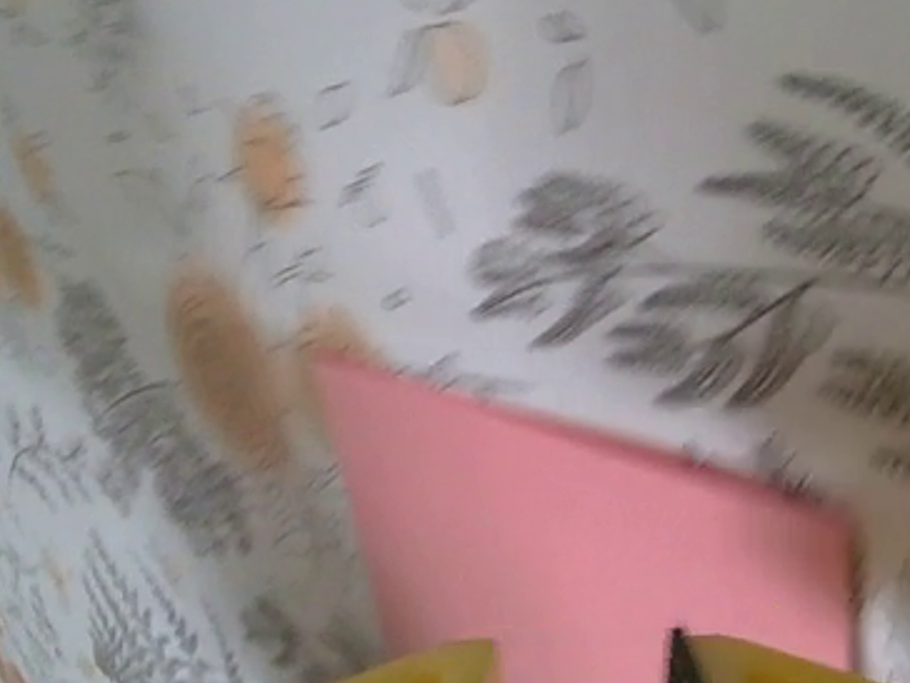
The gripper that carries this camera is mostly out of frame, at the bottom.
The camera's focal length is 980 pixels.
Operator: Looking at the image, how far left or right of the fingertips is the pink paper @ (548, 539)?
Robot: left 0.2 inches
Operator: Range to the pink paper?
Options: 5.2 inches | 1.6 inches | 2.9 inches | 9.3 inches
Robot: 5.2 inches
